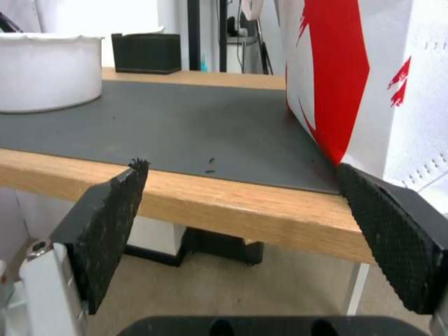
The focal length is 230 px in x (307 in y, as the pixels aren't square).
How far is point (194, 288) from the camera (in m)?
1.121
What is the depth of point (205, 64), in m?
1.312
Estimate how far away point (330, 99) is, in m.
0.214
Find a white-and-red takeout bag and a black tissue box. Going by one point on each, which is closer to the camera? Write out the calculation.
White-and-red takeout bag: at (367, 59), depth ≈ 17.3 cm
Black tissue box: at (139, 52), depth ≈ 75.3 cm
Comparison: 17.3 < 75.3
Closer to the camera: white-and-red takeout bag
